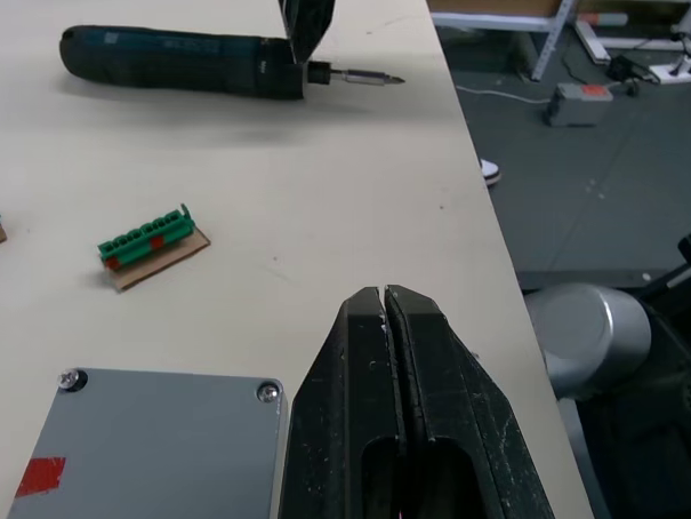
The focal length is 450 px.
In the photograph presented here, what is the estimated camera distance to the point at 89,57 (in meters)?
0.30

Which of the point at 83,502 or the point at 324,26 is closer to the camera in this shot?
the point at 83,502

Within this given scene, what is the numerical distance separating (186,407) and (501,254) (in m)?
0.18

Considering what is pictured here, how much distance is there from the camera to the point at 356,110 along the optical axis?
0.32 m

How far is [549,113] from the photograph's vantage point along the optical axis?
4.418 ft

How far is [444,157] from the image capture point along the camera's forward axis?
0.29m

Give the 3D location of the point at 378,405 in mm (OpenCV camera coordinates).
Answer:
(4, 20, 61)

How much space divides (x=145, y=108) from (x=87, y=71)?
4.4 centimetres

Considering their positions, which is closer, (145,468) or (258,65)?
(145,468)

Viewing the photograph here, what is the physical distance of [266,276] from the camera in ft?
0.78

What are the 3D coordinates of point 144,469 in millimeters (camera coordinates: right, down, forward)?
(-57, 59, 124)

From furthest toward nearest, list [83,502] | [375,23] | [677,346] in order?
[375,23], [677,346], [83,502]

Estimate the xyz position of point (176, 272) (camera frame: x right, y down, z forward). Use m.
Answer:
(-0.088, 0.007, 0.232)

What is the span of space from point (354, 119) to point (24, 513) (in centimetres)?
27.3

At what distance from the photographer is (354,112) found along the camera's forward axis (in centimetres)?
31.8

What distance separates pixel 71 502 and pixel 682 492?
0.30 metres

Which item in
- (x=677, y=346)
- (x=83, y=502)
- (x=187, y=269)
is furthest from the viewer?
(x=677, y=346)

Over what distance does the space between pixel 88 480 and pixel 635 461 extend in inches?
12.43

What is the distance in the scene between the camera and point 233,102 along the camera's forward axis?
1.049 feet

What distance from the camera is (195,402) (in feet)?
0.45

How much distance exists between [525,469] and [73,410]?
5.14 inches

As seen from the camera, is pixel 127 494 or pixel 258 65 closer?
pixel 127 494

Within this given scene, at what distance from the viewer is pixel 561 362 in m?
0.33
